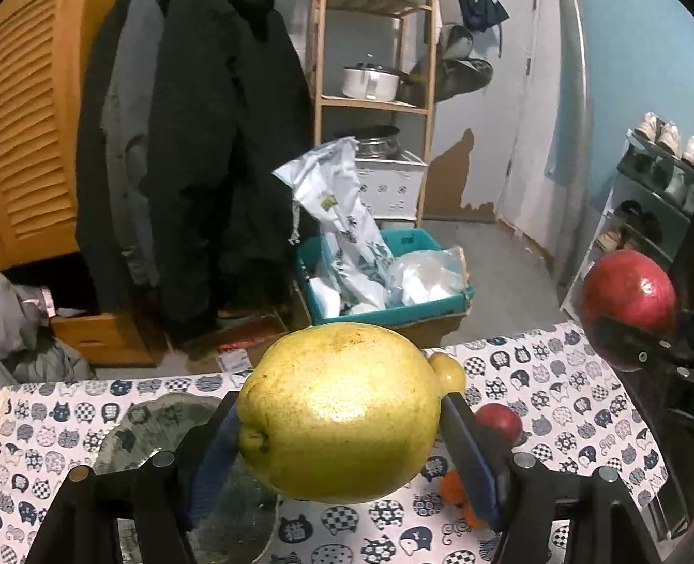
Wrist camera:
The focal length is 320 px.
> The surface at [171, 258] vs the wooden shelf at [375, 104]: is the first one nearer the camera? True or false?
true
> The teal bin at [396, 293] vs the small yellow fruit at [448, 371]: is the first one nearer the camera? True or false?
false
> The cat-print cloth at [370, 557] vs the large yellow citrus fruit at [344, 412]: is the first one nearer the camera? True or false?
false
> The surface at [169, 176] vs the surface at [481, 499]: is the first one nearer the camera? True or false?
false
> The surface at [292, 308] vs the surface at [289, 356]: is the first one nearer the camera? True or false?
false
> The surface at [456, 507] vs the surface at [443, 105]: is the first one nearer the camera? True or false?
true
